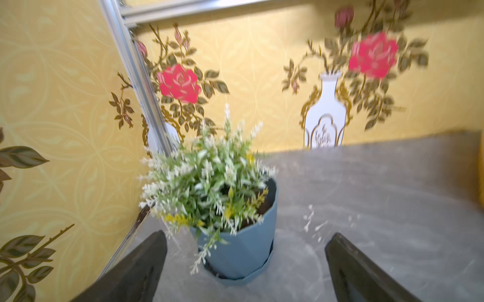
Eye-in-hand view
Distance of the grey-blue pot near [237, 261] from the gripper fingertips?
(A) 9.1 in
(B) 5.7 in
(B) 5.7 in
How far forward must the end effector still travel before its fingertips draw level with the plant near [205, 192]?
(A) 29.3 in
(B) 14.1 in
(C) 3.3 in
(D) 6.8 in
(C) 3.3 in
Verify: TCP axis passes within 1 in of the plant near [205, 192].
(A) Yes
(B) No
(B) No
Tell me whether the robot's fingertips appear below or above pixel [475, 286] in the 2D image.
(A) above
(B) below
(A) above
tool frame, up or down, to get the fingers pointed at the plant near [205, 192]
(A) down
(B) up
(A) down
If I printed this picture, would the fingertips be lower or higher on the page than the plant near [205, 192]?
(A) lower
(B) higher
(A) lower
